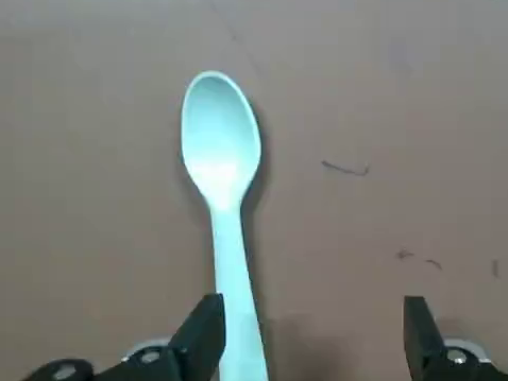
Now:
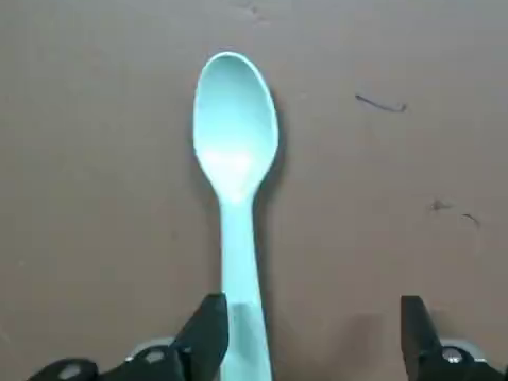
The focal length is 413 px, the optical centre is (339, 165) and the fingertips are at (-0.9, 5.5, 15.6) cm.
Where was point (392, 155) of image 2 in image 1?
[359, 212]
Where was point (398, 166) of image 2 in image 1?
[364, 221]
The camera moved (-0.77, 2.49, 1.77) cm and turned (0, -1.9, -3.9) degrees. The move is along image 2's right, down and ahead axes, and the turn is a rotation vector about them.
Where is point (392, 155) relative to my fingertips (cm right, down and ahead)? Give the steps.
Same point in image 1: (359, 212)
Lens distortion: small
Without the rotation = (359, 212) rotated by (0, 1.9, 3.9) degrees = (369, 214)
Disparity in y = 214 - 155 = 59 px
Pixels from centre = 214 - 165 = 49 px
Depth = (focal length * move down - pixels from centre * move ahead) / disparity = (413 * 2.49 - 49 * 1.77) / 59 = (1028.37 - 86.73) / 59 = 941.64 / 59 = 16.0 cm
Right of the camera = (x - centre x) * depth / focal length = (392 - 339) * 16.0 / 413 = 2.1 cm
Down from the camera = (y - centre y) * depth / focal length = (155 - 165) * 16.0 / 413 = -0.4 cm
From the fingertips = (right, down, depth) - fingertips = (2.1, -0.4, 16.0) - (-0.9, 5.5, 15.6) = (3.0, -5.9, 0.4) cm
Between the fingers? no
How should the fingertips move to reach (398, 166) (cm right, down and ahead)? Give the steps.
Same point in image 1: (364, 221)
Lens distortion: small
Without the rotation = (364, 221) rotated by (0, 1.9, 3.9) degrees = (374, 223)
Disparity in y = 223 - 166 = 57 px
Pixels from centre = 223 - 165 = 58 px
Depth = (focal length * move down - pixels from centre * move ahead) / disparity = (413 * 2.49 - 58 * 1.77) / 57 = (1028.37 - 102.66) / 57 = 925.71 / 57 = 16.2 cm
Right of the camera = (x - centre x) * depth / focal length = (398 - 339) * 16.2 / 413 = 2.3 cm
Down from the camera = (y - centre y) * depth / focal length = (166 - 165) * 16.2 / 413 = 0.0 cm
From the fingertips = (right, down, depth) - fingertips = (2.3, 0.0, 16.2) - (-0.9, 5.5, 15.6) = (3.2, -5.5, 0.6) cm
Between the fingers? no
